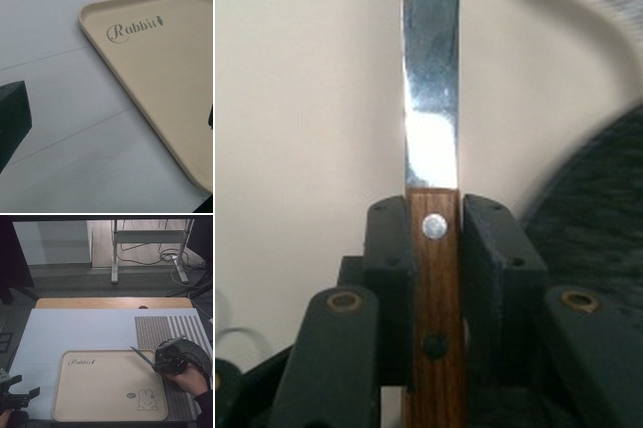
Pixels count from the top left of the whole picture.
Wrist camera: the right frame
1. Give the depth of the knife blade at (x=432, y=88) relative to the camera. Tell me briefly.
Maybe 9.4 cm.
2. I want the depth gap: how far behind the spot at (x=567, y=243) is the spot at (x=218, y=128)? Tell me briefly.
3.6 cm more distance.
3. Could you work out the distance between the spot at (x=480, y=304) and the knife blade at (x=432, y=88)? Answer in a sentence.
I get 4.6 cm.
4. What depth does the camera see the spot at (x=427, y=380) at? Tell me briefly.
Roughly 9.0 cm from the viewpoint.
